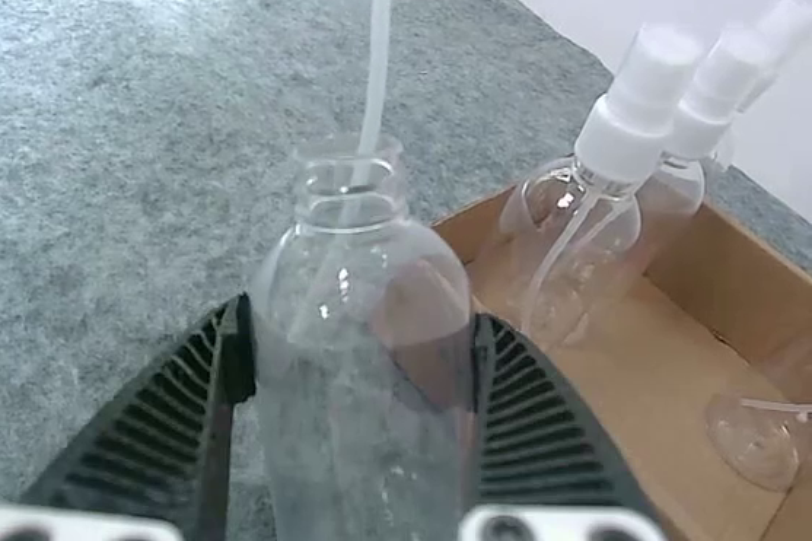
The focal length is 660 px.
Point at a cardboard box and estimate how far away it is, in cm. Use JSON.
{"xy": [717, 301], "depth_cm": 30.4}
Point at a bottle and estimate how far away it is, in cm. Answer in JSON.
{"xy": [362, 293], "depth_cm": 12.4}
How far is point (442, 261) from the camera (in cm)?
12.9
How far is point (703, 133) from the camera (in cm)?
21.3
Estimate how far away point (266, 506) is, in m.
0.209
